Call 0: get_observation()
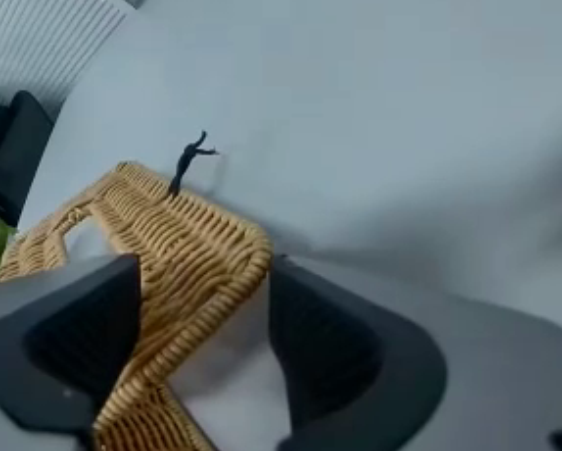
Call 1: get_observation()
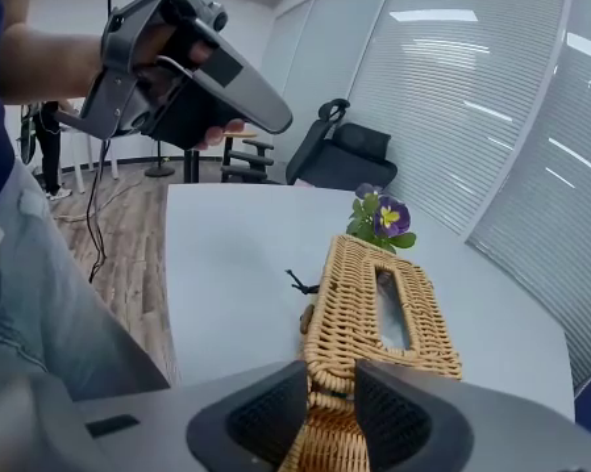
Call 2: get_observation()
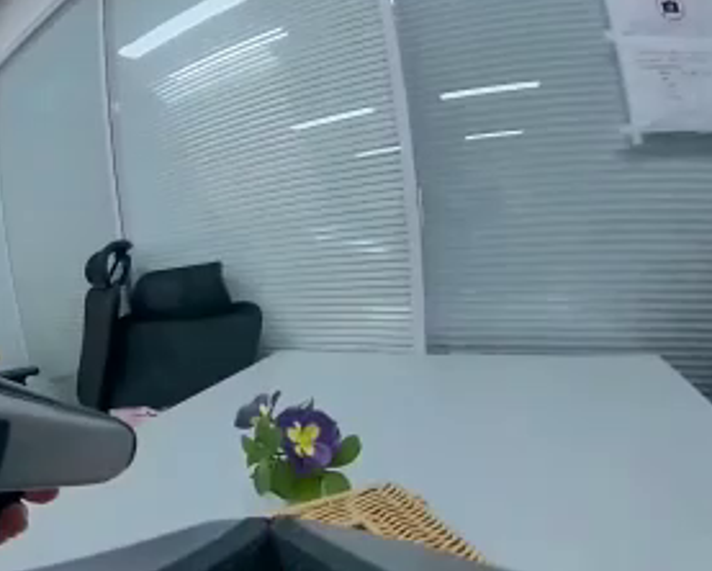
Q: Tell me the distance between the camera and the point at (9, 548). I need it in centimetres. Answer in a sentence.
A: The point at (9, 548) sits about 26.8 cm away.
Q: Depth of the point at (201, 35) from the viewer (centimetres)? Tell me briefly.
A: Looks like 111.7 cm.
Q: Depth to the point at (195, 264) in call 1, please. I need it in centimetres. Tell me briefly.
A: Looks like 28.5 cm.
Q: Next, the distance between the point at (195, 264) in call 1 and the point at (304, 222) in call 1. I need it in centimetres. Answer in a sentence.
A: I'd say 26.0 cm.
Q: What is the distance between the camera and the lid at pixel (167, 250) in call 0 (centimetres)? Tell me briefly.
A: Maybe 13.4 cm.
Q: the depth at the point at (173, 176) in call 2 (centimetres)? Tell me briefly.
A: Somewhere near 120.8 cm.
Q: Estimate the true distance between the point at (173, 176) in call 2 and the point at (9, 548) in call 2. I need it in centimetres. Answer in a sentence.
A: I get 118.4 cm.
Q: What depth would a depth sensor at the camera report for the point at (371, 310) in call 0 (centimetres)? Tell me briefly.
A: Maybe 8.4 cm.
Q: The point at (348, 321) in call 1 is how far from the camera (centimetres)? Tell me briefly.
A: Maybe 12.7 cm.
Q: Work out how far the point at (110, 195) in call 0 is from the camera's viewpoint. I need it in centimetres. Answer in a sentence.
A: I'd estimate 18.0 cm.
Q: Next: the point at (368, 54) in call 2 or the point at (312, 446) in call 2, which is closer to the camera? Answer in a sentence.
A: It's the point at (312, 446) in call 2.
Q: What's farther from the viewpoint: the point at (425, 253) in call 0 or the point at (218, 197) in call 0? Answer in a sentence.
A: My answer is the point at (218, 197) in call 0.
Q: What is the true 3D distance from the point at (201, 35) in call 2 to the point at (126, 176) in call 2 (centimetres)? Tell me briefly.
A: Estimated: 57.8 cm.
